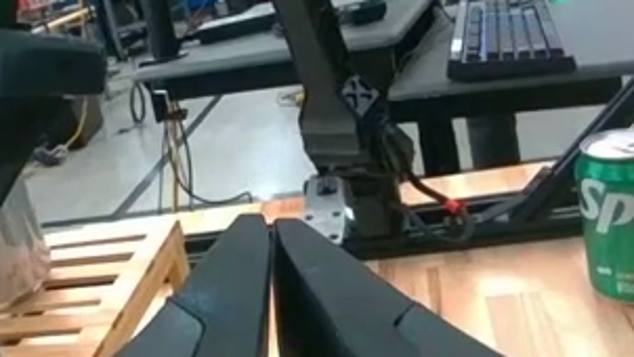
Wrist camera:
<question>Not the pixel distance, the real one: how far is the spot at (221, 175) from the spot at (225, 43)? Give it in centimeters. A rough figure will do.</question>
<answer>205</answer>
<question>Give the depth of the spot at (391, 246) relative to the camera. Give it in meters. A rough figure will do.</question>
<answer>0.70</answer>
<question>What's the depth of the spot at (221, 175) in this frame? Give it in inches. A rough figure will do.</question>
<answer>127</answer>
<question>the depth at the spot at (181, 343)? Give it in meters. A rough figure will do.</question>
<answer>0.07</answer>
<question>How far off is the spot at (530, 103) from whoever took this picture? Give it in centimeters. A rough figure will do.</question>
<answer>95</answer>
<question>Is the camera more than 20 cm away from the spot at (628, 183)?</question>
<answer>yes</answer>
